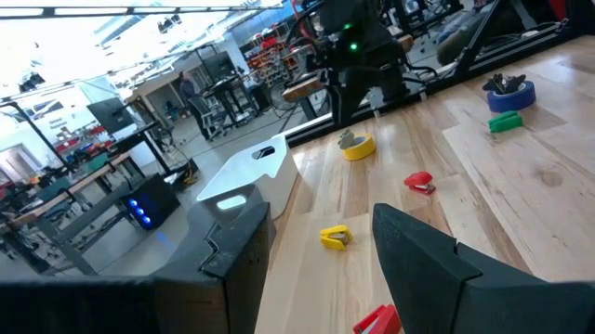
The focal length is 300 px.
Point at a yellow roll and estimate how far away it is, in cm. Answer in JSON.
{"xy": [354, 153], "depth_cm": 56.8}
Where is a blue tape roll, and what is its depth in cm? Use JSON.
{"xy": [517, 100], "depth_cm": 46.0}
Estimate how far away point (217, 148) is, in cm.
476.1
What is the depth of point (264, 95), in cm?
515.9
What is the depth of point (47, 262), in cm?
303.7
